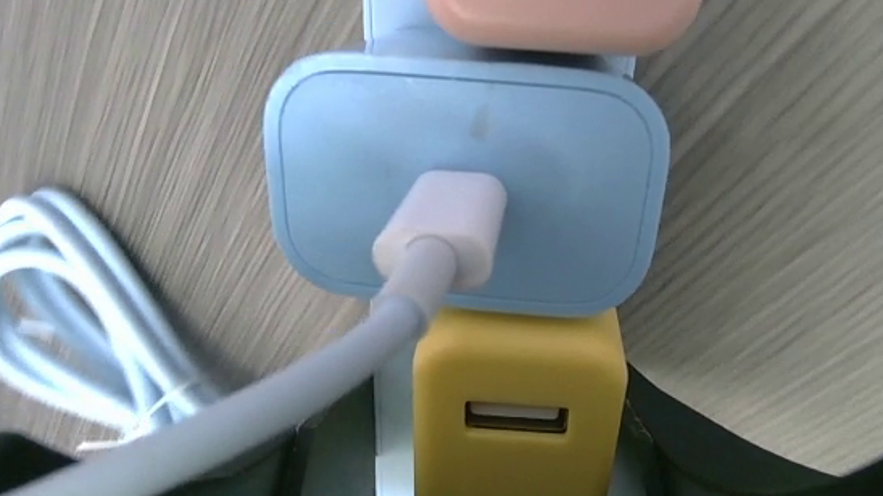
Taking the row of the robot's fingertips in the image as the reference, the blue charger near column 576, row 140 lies above it.
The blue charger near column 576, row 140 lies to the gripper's right.
